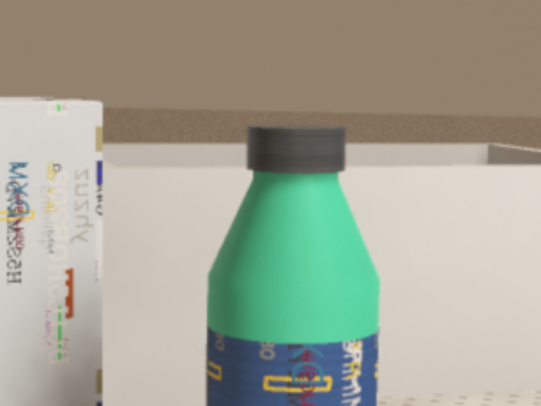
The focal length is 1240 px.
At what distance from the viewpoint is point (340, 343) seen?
0.359 meters

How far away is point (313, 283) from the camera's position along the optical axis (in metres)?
0.355

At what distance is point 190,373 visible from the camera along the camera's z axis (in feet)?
2.025

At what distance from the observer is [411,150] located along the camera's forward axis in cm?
83.8

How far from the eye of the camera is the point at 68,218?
44.5cm

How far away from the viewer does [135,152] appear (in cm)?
78.9

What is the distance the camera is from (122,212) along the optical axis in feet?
1.967

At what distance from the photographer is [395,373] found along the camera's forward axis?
64.6cm

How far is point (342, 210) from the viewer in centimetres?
36.8
